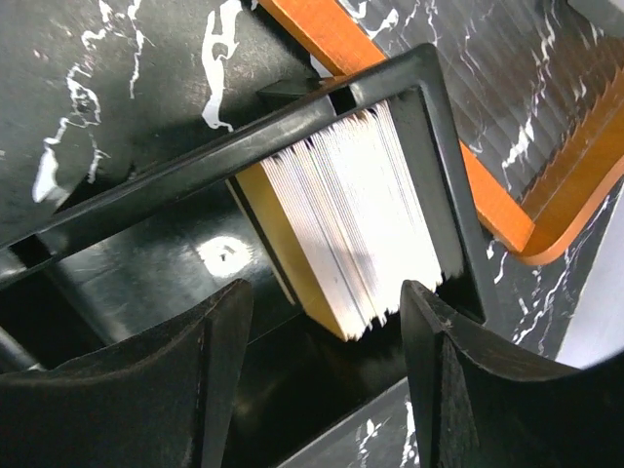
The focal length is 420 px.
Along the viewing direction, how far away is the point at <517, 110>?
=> 234 mm
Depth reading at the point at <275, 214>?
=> 160 mm
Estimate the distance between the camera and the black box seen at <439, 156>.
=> 142 mm
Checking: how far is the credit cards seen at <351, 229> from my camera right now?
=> 160 mm
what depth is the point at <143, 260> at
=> 195 mm
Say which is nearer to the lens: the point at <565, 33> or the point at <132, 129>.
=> the point at <132, 129>
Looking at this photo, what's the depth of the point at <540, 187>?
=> 251 mm
